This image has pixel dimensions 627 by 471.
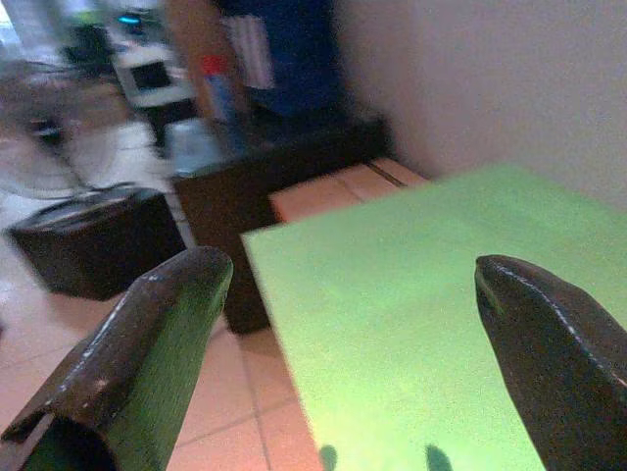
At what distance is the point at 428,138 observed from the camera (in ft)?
2.673

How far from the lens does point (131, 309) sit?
0.068 meters

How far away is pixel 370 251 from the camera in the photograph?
0.498 metres

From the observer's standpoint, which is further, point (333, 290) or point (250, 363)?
point (250, 363)

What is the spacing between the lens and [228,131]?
1.002 metres

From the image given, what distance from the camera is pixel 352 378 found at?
0.350 meters

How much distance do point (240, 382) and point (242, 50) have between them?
2.714 feet

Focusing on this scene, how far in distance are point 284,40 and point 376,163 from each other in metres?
0.366

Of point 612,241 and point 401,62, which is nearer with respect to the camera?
point 612,241

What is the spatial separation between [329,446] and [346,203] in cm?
55.1

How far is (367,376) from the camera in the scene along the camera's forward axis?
0.349 meters

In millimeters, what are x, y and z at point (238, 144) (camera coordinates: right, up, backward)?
(-178, 216, -906)

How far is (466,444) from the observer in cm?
28.9

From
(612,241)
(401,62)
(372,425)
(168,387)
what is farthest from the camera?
(401,62)

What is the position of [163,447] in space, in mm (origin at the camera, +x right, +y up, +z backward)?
(-28, -38, -73)

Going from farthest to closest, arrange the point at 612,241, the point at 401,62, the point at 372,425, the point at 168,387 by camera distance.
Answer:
the point at 401,62 > the point at 612,241 > the point at 372,425 > the point at 168,387

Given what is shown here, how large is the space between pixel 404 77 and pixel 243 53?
0.431 m

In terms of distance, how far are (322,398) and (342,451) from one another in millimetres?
48

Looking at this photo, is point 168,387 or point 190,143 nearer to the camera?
point 168,387

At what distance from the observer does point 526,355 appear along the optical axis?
0.079 m

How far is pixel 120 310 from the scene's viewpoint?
0.069 m

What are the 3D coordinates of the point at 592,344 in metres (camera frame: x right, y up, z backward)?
(0.045, -0.017, -0.064)

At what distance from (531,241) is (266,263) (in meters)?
0.321
